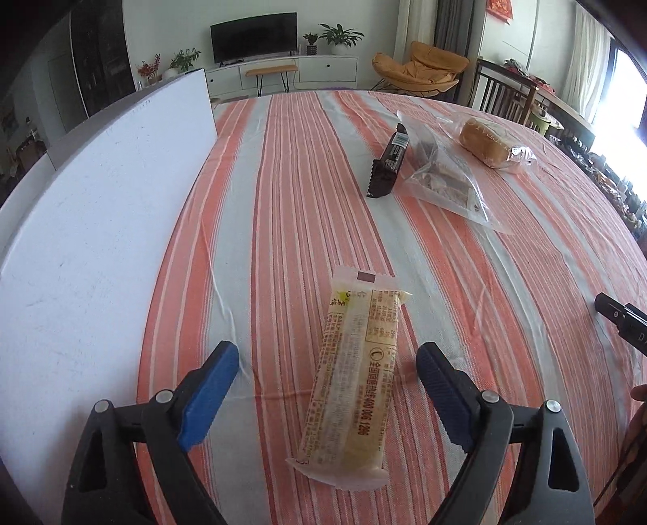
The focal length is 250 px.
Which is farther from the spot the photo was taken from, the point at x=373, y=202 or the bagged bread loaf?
It would be the bagged bread loaf.
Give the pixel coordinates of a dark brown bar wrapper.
x=387, y=160
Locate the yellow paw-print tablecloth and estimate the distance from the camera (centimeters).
I can't find the yellow paw-print tablecloth in this picture.
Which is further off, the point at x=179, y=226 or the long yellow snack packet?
The point at x=179, y=226 is the farther one.
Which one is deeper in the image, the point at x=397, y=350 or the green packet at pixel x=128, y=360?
I can't spot any green packet.
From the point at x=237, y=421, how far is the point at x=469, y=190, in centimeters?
Close to 23 cm.
